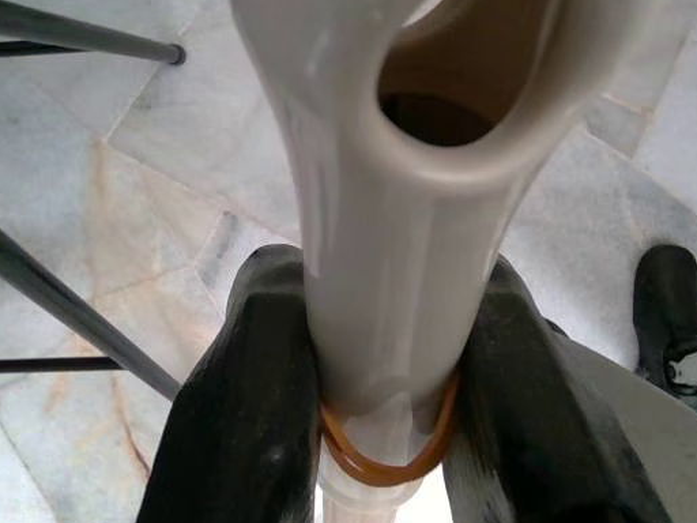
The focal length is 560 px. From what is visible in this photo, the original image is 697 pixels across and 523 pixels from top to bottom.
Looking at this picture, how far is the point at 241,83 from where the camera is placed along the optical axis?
2.123ft

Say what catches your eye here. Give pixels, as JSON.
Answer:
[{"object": "cream handle", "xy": [436, 157]}, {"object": "orange rubber band", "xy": [387, 474]}]

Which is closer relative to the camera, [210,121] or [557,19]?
[557,19]

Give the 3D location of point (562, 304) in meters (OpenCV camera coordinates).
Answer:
(0.248, 0.049, 0.651)

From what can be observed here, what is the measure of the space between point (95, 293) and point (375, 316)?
70.3cm

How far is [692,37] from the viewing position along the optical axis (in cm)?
61.7

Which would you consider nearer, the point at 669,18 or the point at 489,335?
the point at 489,335

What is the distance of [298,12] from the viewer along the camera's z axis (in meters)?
0.060

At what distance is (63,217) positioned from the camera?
0.677 meters

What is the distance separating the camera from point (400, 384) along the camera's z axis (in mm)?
68

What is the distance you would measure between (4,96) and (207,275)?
340 millimetres

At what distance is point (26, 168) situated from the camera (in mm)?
674

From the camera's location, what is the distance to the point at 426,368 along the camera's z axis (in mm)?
67

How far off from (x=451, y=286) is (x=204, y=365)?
3.3 cm

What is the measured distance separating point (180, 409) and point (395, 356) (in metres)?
0.026

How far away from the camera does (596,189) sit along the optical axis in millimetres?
636

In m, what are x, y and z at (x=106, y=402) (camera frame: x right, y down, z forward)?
(-0.306, 0.178, 0.702)

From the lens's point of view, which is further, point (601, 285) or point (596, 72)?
point (601, 285)
